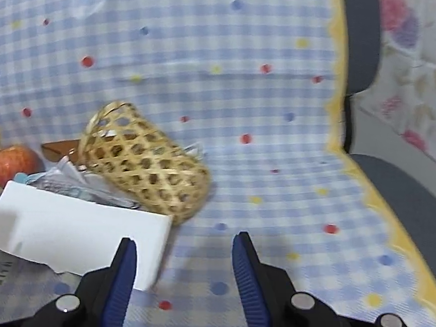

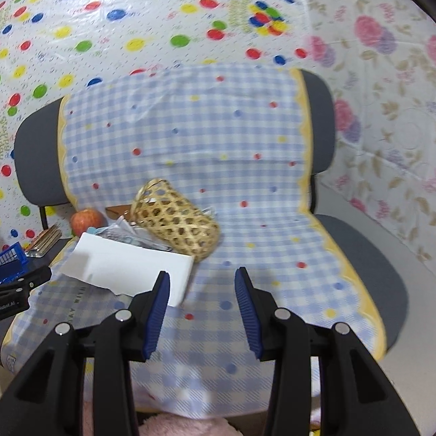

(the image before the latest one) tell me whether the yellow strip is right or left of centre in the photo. Right
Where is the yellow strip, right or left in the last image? Right
